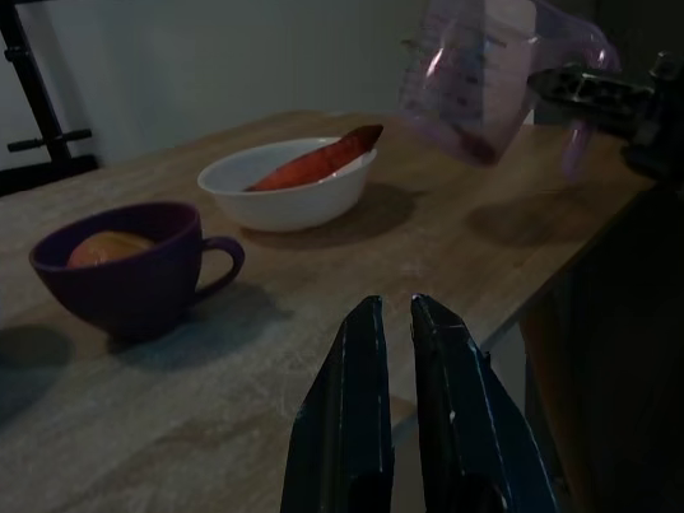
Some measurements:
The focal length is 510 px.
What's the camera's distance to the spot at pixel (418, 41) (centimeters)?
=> 36.5 centimeters
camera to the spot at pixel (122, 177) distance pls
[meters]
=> 0.708 meters
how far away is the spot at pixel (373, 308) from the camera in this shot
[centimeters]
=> 10.0 centimeters
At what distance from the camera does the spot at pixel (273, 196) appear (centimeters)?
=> 39.9 centimeters
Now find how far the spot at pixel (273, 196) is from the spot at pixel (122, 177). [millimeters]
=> 401 millimeters
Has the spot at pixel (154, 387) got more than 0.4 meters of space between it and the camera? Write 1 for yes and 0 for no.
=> 0
